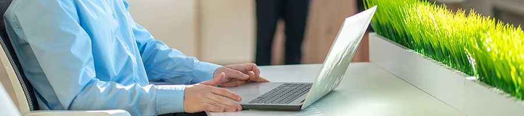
- In the real world, how long is the laptop at (323, 79) (m)? Just the number.
= 0.39
- What distance is there between the laptop keyboard at (283, 94) and the laptop at (323, 79) (m)? Just the number.
= 0.18
- Depth of the silver laptop lid at (340, 55) from the viewer (m)? Just the number.
= 2.10
